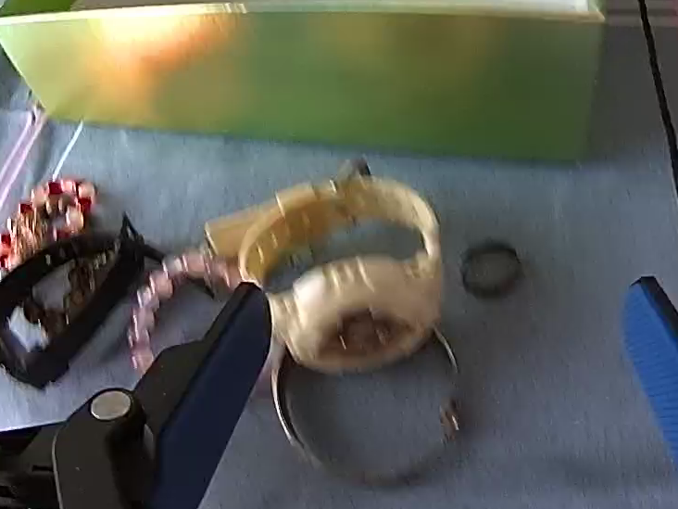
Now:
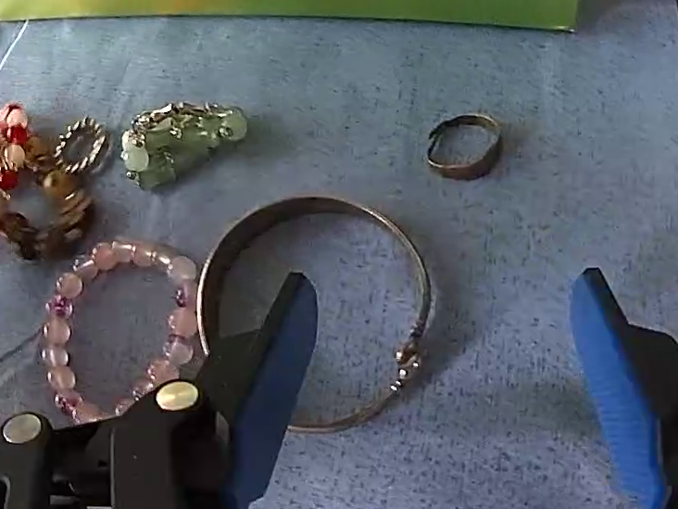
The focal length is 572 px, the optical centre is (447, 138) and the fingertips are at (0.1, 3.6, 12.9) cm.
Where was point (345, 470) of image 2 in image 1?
out of view
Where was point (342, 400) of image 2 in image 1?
[394, 463]
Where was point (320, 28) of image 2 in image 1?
[364, 158]
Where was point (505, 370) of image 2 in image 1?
[525, 443]
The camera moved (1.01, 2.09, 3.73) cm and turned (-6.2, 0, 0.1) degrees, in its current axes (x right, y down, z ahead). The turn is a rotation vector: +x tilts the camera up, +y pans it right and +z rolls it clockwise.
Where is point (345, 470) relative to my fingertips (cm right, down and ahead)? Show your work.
Match in image 1: out of view, so can't triangulate
Depth by eye ≈ 11.1 cm
Right of the camera ≈ -2.3 cm
Down from the camera ≈ 7.4 cm
Offset = (right, down, depth) − fingertips = (-2.3, 7.4, 11.1) − (0.1, 3.6, 12.9) = (-2.4, 3.8, -1.8) cm
Would closing now pinch that exact spot? no
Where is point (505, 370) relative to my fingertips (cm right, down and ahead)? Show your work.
Match in image 1: (525, 443)
Lens distortion: too large to triangulate
Depth by eye ≈ 12.3 cm
Right of the camera ≈ 1.3 cm
Down from the camera ≈ 5.3 cm
Offset = (right, down, depth) − fingertips = (1.3, 5.3, 12.3) − (0.1, 3.6, 12.9) = (1.2, 1.7, -0.6) cm
Would closing now pinch that exact spot? maybe
